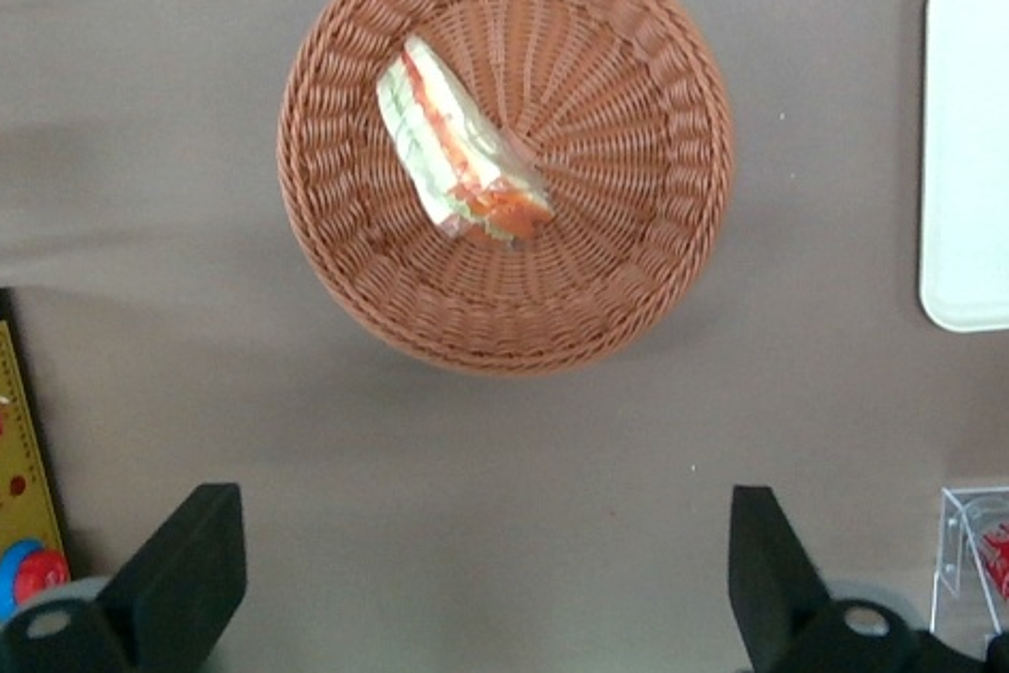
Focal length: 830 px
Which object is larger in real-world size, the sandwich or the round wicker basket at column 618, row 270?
the round wicker basket
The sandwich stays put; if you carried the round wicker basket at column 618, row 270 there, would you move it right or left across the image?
left
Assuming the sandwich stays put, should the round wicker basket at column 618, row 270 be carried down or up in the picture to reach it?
up
